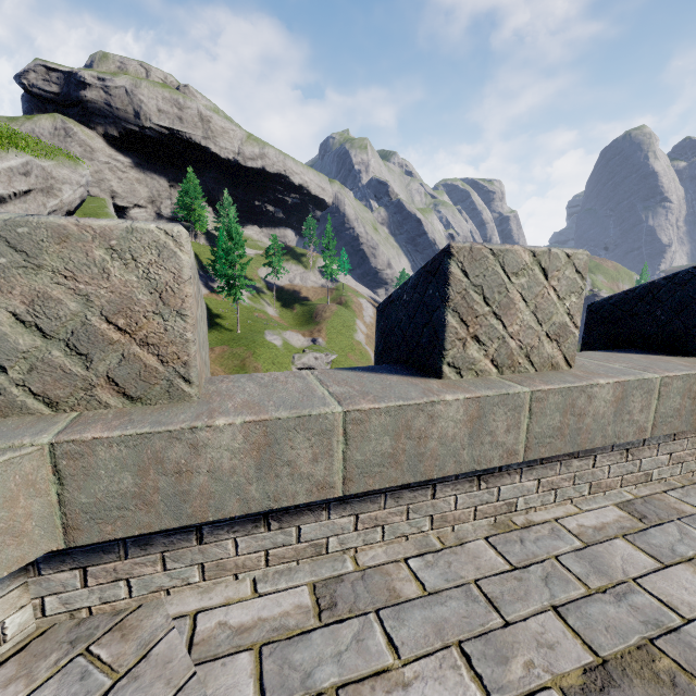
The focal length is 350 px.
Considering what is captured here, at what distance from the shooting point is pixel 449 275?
2432 mm

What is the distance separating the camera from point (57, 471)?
1.54 metres

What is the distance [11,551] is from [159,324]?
1134 mm

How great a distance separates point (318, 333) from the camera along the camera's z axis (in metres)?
58.2

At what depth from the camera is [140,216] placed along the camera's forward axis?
6481cm

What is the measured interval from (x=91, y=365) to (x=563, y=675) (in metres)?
2.75

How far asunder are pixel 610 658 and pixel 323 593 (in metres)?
1.45

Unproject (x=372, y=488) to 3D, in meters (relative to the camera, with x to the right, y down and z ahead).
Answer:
(0.15, 0.85, 2.10)

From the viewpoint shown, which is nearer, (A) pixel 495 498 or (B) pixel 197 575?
(B) pixel 197 575

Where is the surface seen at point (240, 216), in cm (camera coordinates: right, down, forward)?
(-2382, -2914, 7738)

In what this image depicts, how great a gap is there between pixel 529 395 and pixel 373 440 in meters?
1.16

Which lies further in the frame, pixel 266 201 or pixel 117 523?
pixel 266 201

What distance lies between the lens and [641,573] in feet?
7.18

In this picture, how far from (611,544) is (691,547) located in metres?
0.52

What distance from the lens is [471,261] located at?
2.45 metres

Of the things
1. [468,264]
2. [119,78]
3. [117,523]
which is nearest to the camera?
[117,523]

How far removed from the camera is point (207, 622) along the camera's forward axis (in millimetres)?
1815

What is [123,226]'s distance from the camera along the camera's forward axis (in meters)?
1.76

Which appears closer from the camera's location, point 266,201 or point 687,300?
point 687,300

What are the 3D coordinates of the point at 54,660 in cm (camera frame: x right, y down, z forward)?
(-137, 147, 163)

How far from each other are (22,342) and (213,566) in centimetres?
156

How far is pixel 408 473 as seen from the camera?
2166 mm

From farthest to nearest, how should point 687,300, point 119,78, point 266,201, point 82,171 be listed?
1. point 266,201
2. point 119,78
3. point 82,171
4. point 687,300
